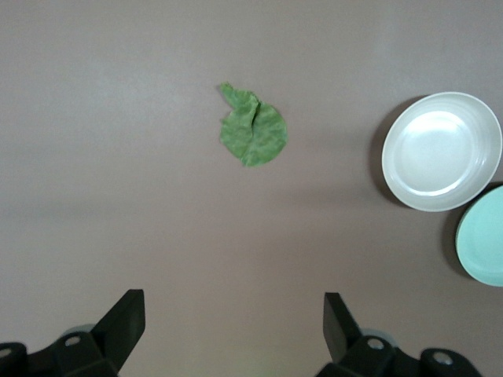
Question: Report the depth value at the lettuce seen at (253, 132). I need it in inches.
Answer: About 20.2 in.

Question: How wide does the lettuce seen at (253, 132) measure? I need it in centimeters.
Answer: About 10.7 cm.

